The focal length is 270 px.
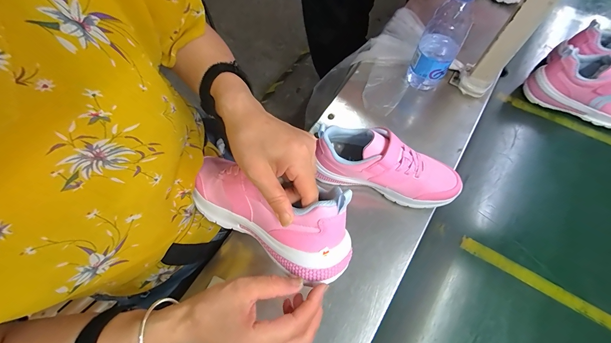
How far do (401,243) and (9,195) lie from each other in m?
0.454

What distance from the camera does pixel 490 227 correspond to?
1.571 ft

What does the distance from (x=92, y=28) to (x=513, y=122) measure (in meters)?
0.727

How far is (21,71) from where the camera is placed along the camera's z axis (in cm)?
16.8

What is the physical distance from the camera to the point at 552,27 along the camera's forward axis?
0.741 metres

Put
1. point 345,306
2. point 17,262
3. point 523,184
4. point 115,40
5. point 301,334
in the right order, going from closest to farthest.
1. point 17,262
2. point 115,40
3. point 301,334
4. point 345,306
5. point 523,184

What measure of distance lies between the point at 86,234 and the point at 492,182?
0.606 meters

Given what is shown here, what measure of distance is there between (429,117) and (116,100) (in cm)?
55.4

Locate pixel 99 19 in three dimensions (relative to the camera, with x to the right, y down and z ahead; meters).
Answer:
(-0.160, -0.118, 0.210)

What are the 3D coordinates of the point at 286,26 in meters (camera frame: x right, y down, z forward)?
(-0.131, -1.011, 1.892)

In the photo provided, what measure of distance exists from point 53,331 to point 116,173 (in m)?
0.191

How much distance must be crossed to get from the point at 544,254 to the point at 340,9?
2.906 ft

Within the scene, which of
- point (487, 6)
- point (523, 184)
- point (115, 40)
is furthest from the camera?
point (487, 6)

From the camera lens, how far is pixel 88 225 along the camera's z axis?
0.717 ft

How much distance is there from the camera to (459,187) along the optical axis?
16.90 inches

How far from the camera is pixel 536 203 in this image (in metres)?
0.504

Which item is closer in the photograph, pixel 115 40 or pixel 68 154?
pixel 68 154

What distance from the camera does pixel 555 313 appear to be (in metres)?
0.421

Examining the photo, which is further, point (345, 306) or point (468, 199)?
point (468, 199)

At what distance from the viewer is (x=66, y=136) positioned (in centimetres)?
19.5

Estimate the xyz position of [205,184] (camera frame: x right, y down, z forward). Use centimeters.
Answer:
(-13.0, 1.7, 35.0)

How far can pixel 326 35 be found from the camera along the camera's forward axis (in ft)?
3.311

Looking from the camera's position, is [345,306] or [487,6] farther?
[487,6]
